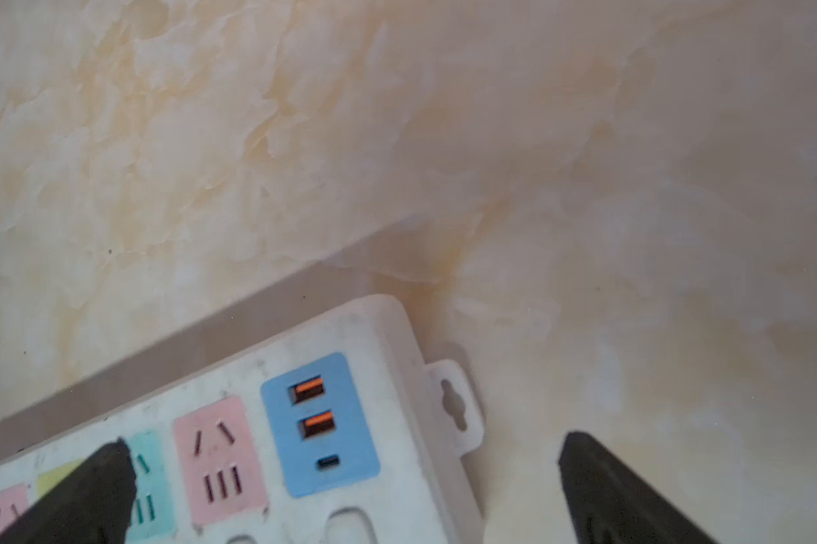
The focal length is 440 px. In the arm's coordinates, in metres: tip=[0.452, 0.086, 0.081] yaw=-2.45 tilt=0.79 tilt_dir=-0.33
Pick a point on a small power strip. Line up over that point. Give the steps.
Small power strip: pixel (307, 511)
Going straight down, the gripper lands at: (400, 418)
Error right in the image: about -0.030 m
Error up in the image: about -0.028 m
Image right, in the arm's axes = (cos(yaw), sin(yaw)) = (cos(-2.45), sin(-2.45)) = (-0.770, -0.638)
Image up, in the arm's axes = (-sin(yaw), cos(yaw)) = (0.638, -0.770)
Move = error right * image right + error up * image up = -0.030 * (-0.770, -0.638) + (-0.028) * (0.638, -0.770) = (0.005, 0.041) m
Goal = tip + move = (0.452, 0.086) + (0.005, 0.041) = (0.457, 0.127) m
Distance to move = sqrt(0.005^2 + 0.041^2) = 0.041 m
Lined up before the move (within 0.02 m)? 0.041 >= 0.02, so no
